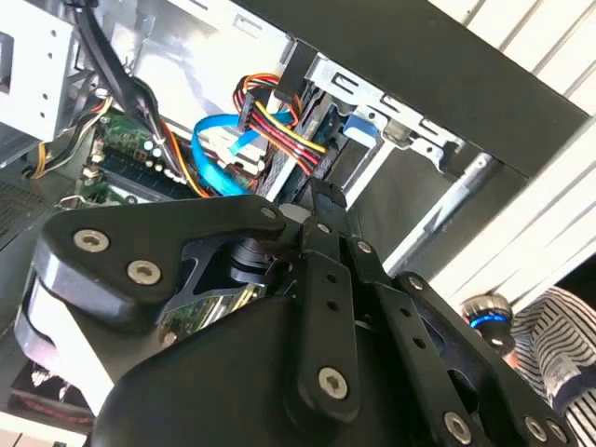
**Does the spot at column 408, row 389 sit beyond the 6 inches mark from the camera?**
no

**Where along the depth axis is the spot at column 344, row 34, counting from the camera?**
5.8 inches

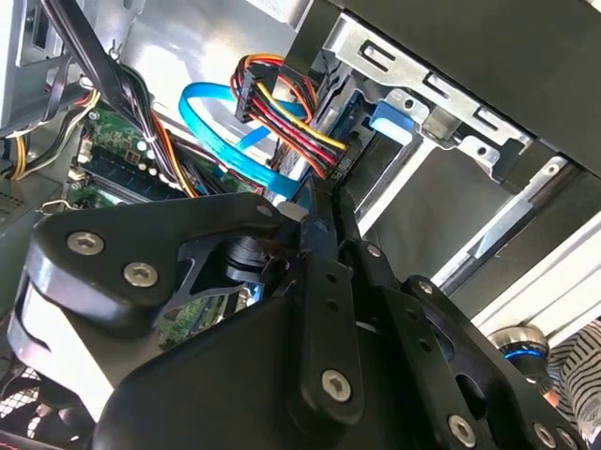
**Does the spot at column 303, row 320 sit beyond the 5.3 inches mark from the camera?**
no

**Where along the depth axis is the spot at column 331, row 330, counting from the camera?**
3.1 inches

